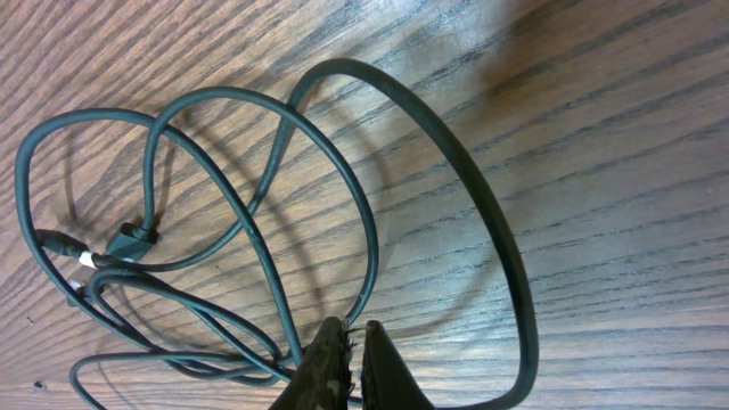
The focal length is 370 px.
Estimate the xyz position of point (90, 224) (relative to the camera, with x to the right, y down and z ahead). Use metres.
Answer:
(-0.134, 0.011, 0.182)

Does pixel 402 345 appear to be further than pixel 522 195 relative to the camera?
Yes

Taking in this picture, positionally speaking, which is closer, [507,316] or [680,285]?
[680,285]

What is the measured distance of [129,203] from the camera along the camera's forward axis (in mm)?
164

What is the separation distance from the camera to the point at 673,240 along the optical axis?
3.92 inches

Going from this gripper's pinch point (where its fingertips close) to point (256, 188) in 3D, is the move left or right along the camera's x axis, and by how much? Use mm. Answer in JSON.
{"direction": "left", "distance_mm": 38}

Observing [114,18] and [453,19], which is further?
[114,18]

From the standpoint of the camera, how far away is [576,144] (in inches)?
3.77

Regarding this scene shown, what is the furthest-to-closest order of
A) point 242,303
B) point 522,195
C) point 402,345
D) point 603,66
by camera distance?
point 242,303 > point 402,345 > point 522,195 > point 603,66

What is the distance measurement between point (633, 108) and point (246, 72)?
107 millimetres

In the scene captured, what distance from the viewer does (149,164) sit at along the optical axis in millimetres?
141

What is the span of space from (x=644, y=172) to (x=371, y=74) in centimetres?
7.5

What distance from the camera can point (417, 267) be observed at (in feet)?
0.43

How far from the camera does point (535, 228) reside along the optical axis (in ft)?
0.36

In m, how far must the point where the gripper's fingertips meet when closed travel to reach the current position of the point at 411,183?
0.05

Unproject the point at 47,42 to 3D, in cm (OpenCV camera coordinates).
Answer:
(-11.6, -5.9, 13.5)

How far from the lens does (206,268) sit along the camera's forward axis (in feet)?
0.55

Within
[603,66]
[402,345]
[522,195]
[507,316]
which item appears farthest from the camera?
[402,345]

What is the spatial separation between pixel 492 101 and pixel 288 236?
87 millimetres

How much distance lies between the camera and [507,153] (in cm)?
10.3

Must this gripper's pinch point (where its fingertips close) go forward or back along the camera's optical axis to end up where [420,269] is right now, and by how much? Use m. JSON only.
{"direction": "forward", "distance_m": 0.036}

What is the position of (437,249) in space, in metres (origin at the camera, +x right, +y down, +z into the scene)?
(0.026, 0.016, 0.125)

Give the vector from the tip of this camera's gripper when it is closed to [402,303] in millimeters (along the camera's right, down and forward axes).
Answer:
(16, 3, 46)

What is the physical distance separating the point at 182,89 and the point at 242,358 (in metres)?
0.14

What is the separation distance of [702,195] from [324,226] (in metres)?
0.11

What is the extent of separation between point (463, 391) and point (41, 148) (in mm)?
215

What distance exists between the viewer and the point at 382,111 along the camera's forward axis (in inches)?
4.25
